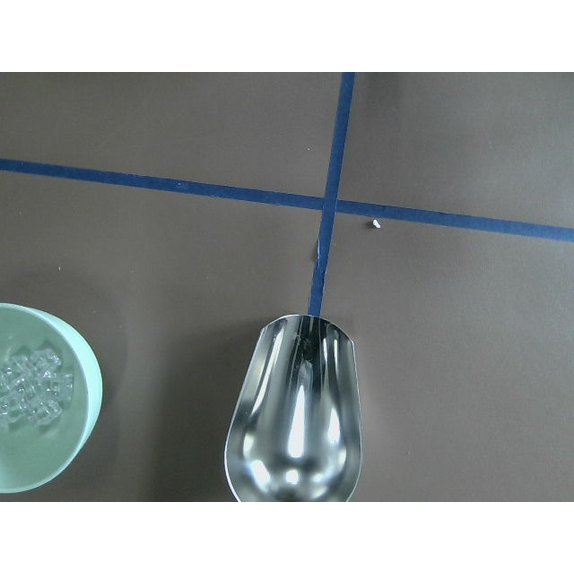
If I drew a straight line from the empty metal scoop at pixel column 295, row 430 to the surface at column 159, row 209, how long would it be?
205 millimetres

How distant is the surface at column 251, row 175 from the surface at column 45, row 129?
179 millimetres

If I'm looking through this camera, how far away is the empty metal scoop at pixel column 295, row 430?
306 millimetres

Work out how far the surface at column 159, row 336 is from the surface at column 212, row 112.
187 millimetres

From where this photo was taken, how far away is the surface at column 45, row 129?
346 millimetres

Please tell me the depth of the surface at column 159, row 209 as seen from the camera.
339 millimetres

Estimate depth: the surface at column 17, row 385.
340 millimetres

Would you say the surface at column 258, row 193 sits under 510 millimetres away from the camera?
yes

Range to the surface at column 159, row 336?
341 millimetres

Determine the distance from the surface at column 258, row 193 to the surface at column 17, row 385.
254 millimetres

